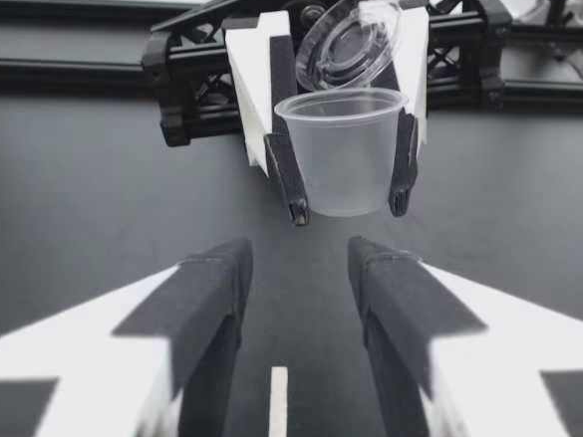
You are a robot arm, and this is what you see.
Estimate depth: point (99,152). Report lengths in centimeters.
~52.8 centimeters.

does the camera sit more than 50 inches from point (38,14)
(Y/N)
N.

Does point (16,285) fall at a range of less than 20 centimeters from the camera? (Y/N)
N.

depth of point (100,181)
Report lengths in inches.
~19.5 inches.

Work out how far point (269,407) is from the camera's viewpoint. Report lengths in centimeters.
~33.5 centimeters.

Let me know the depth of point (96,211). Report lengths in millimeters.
~466 millimeters.

